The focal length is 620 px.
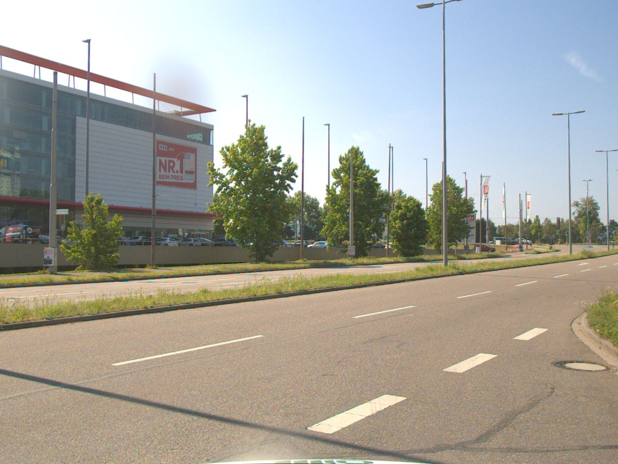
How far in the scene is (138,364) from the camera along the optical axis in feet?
25.6

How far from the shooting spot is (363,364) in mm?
7972

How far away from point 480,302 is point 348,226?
1660 inches

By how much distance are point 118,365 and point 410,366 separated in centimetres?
367

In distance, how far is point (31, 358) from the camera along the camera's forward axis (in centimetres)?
802

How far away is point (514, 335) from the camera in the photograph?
10622 millimetres

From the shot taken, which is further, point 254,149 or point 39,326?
point 254,149

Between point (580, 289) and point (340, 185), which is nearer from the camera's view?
point (580, 289)

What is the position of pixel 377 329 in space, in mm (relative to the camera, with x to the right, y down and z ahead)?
(1203, 1638, 11034)

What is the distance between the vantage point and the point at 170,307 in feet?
43.7

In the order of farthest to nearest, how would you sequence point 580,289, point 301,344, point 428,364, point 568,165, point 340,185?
point 340,185
point 568,165
point 580,289
point 301,344
point 428,364

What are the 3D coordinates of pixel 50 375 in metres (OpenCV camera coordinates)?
(-2.95, 1.56, 7.04)

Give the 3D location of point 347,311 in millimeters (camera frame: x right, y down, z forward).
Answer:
(836, 1662, 13779)

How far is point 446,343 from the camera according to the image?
9.66 m

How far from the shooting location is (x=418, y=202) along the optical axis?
7201 cm

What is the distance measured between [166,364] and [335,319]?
5.13m

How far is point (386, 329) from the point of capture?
11.1 m

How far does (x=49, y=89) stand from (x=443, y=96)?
19507 millimetres

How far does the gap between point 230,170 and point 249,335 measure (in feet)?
126

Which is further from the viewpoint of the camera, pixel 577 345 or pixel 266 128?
pixel 266 128

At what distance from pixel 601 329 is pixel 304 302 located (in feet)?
24.1

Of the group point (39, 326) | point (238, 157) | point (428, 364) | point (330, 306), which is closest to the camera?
point (428, 364)

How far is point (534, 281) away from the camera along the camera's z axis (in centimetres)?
2435
